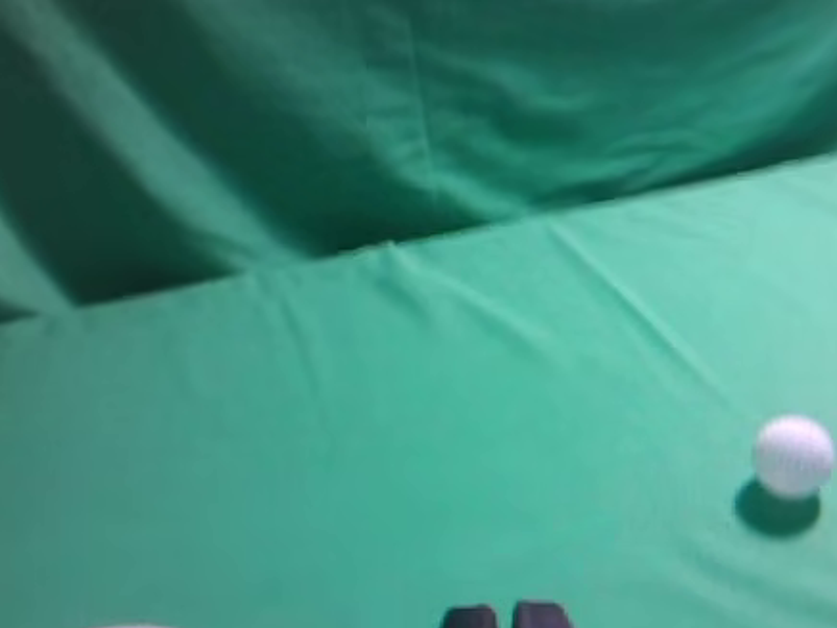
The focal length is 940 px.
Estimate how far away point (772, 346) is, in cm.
60.4
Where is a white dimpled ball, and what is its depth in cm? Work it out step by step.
Position in the image: (795, 456)
Edges: (794, 417), (794, 498)
Size in the image = 498 - 417 = 81 px
True size ≈ 4.0 cm
Distance = focal length · true size / size in the image = 940 · 4.0 / 81 = 46.4 cm
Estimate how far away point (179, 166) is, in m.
0.687
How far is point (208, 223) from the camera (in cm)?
71.6
